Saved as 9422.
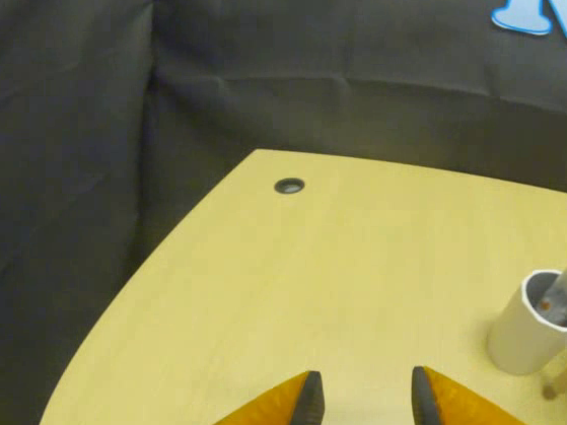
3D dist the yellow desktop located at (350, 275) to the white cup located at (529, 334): 0.244 meters
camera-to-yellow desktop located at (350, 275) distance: 0.418 meters
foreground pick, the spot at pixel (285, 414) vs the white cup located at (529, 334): the spot at pixel (285, 414)
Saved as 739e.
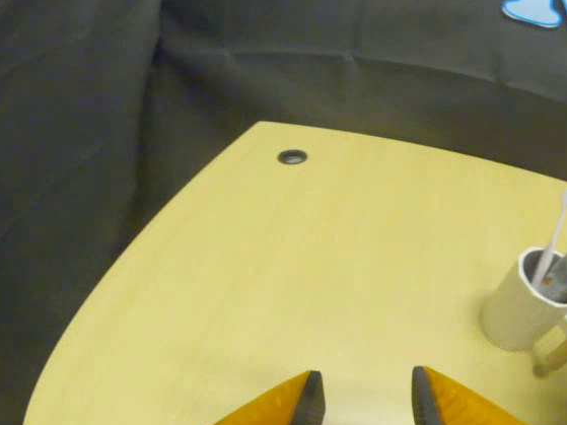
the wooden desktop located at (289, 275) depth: 0.401 meters
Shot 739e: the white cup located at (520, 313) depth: 0.247 meters
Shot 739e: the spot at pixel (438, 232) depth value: 0.446 meters
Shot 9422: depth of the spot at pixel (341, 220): 0.528 meters
